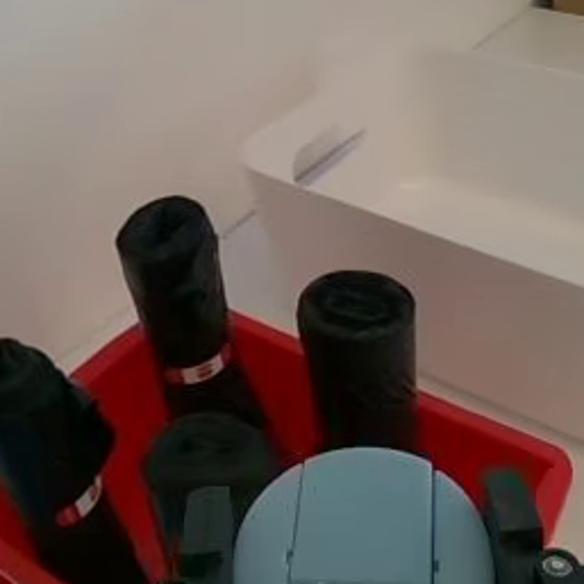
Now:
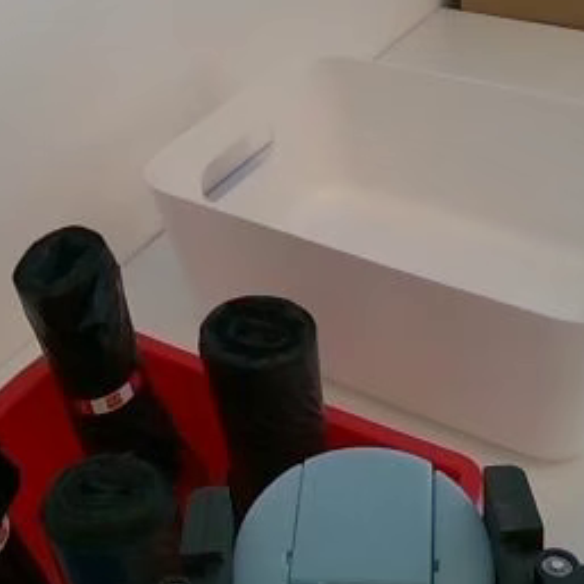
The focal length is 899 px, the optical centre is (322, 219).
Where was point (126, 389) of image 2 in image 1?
[216, 361]
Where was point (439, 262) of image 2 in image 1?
[527, 256]
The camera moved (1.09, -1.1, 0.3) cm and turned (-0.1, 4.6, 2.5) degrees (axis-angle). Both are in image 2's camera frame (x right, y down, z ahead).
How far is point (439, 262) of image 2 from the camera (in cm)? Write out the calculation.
Match in image 1: (527, 256)
Lens distortion: small
Corrected for the turn = (527, 256) rotated by (0.1, -4.6, -2.5) degrees = (454, 247)
Disparity in x = 454 - 439 = 15 px
Pixels from centre = 454 - 322 = 132 px
Depth = (focal length × move right - pixels from centre × move ahead) / disparity = (899 × 1.09 - 132 × 0.3) / 15 = (979.91 - 39.6) / 15 = 940.31 / 15 = 62.7 cm
